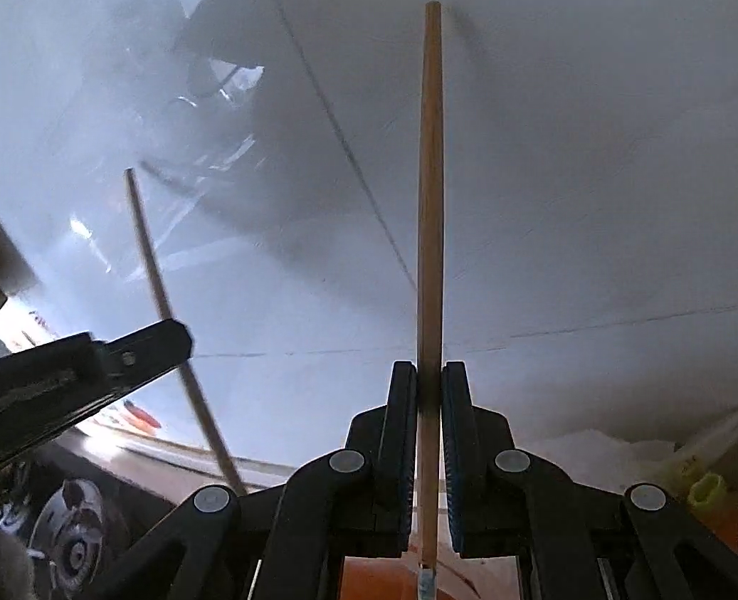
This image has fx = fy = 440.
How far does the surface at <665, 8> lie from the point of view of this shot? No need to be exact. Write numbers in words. nine centimetres
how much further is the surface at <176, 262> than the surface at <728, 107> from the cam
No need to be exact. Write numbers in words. fifteen centimetres
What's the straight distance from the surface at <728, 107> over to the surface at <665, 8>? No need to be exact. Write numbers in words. four centimetres
